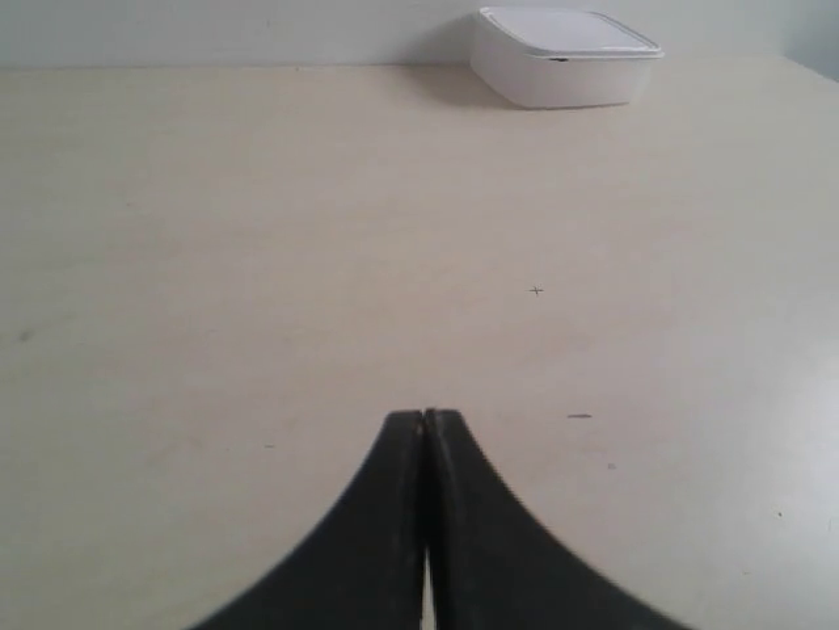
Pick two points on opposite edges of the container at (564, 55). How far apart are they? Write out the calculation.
True size: about 19.3 cm
Edges: (471, 56), (654, 61)
Apparent size = sqrt((654 - 471)^2 + (61 - 56)^2) = 183 px
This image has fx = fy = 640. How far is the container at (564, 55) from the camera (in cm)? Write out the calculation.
Distance from the camera = focal length * true size / apparent size = 640 * 19.3 / 183 = 67.5 cm
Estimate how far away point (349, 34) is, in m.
0.660
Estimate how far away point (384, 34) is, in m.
0.677
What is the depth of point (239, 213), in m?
0.445
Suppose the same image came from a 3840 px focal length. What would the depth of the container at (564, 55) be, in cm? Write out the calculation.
Distance from the camera = focal length * true size / apparent size = 3840 * 19.3 / 183 = 405.0 cm
